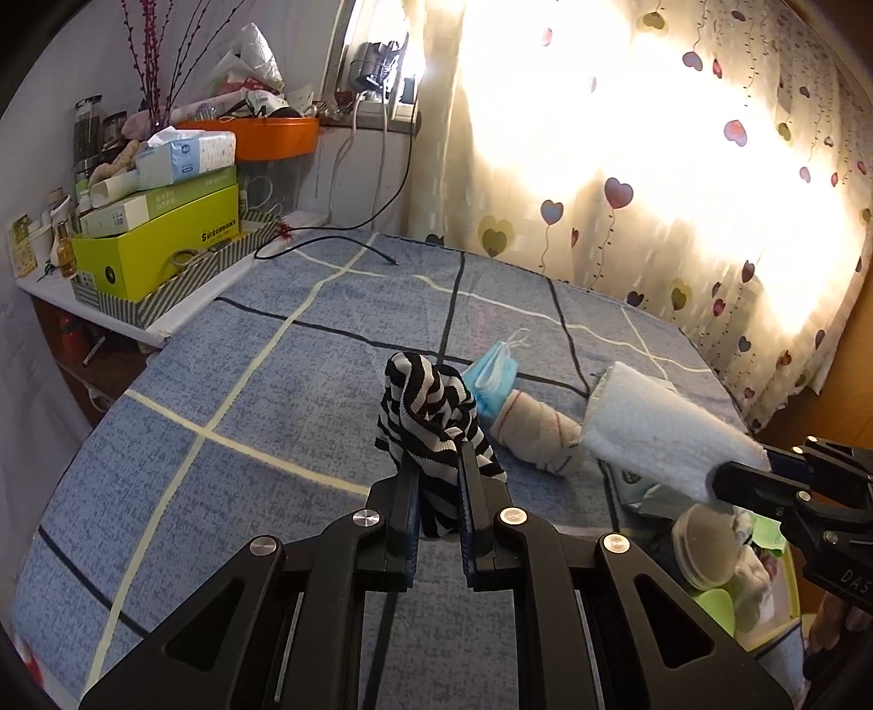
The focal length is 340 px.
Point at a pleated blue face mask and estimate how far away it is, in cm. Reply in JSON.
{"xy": [489, 378], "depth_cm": 27.1}
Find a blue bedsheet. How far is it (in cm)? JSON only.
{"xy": [246, 430], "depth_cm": 22.3}
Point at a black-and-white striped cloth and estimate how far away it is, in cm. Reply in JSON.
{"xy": [416, 410], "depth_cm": 11.1}
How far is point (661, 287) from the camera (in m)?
0.63
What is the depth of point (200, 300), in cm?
33.1
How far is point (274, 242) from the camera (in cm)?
49.1
